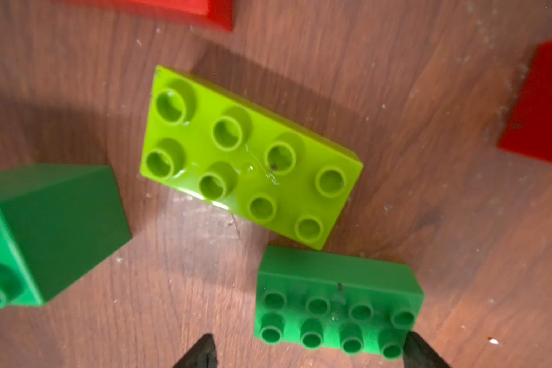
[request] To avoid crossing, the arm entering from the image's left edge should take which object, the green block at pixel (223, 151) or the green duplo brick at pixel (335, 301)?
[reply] The green block.
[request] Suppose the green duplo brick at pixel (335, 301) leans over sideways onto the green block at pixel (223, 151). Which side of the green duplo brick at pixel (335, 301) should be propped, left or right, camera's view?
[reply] Left.
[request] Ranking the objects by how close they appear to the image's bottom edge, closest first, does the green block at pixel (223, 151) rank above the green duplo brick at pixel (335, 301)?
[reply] No.
